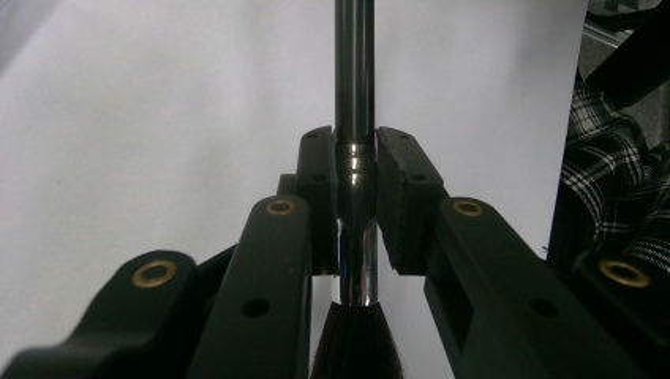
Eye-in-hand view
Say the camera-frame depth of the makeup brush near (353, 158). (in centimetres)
Looks like 9.8 centimetres.
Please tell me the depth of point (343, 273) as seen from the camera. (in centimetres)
I'd say 10.1 centimetres.
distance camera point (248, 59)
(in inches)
7.0 inches.
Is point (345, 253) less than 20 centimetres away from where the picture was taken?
yes
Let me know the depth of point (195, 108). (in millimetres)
Roughly 165 millimetres.
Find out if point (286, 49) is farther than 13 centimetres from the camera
yes
